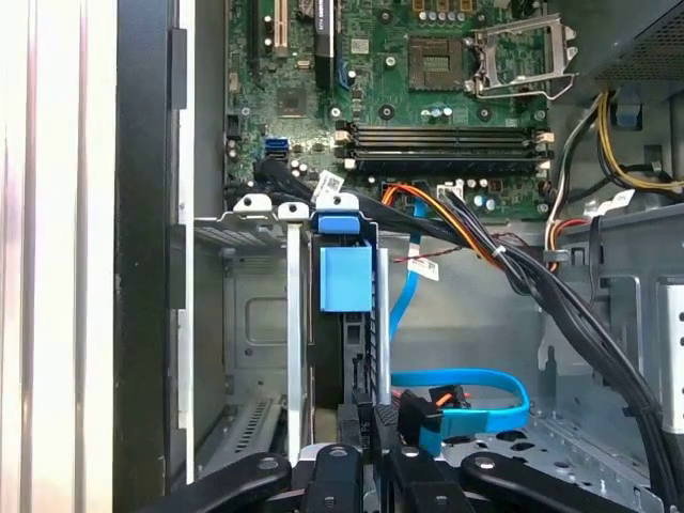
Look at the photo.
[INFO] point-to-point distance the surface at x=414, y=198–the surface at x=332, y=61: 10 cm
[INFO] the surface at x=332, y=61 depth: 26 cm
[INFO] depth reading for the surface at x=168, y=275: 15 cm
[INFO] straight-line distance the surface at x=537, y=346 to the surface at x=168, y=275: 29 cm
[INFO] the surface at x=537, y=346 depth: 33 cm
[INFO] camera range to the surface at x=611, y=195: 33 cm
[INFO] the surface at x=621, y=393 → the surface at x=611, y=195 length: 19 cm
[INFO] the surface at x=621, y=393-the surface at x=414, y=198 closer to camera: the surface at x=621, y=393
